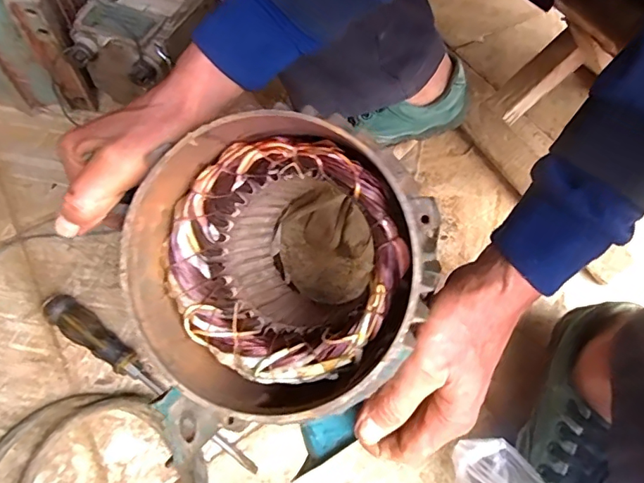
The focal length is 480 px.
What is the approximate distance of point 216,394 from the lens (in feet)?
0.927

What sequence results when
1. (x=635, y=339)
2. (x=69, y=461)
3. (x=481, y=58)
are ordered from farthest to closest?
(x=481, y=58) → (x=69, y=461) → (x=635, y=339)

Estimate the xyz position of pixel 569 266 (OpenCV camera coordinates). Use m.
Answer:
(0.147, 0.015, 0.274)

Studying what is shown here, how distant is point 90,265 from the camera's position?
20.87 inches

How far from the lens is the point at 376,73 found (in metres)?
0.462

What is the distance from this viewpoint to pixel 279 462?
438 millimetres

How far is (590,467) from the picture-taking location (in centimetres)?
34.1

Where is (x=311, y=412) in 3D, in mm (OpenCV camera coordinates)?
(-4, 87, 264)

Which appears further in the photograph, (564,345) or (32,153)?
(32,153)

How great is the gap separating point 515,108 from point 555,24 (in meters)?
0.301

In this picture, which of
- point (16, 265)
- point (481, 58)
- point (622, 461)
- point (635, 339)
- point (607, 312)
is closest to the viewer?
point (622, 461)

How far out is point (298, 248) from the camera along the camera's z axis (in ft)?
1.738

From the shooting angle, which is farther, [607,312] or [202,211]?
[607,312]

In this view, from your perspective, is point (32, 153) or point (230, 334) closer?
point (230, 334)

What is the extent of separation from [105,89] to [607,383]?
58.4 cm

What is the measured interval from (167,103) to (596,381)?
34.5 cm

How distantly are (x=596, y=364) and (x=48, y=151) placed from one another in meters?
0.598

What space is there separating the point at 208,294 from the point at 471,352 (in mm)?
165

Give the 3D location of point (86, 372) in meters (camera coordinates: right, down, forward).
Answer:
(-0.207, 0.114, 0.475)

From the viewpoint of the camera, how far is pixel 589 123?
0.880 ft

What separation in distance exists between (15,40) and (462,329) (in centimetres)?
56.1

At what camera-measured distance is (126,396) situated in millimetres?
461

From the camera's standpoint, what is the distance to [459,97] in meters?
0.526
